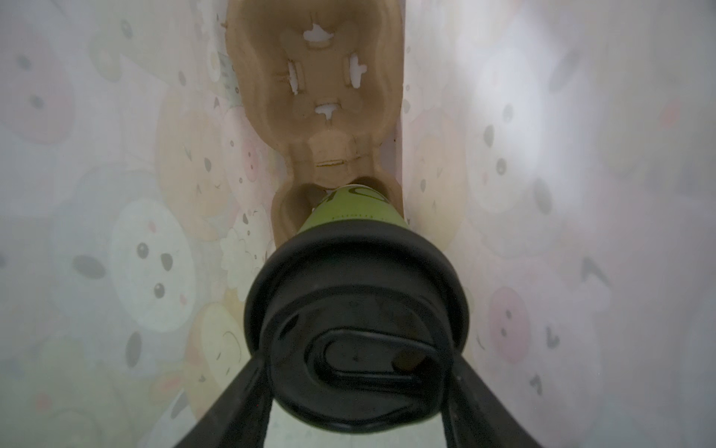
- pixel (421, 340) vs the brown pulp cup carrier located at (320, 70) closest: pixel (421, 340)
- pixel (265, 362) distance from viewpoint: 8.2 centimetres
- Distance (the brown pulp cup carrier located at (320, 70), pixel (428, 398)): 17.1 centimetres
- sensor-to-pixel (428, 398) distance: 8.2 centimetres
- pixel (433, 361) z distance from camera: 7.9 centimetres
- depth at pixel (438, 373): 7.9 centimetres
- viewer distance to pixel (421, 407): 8.3 centimetres
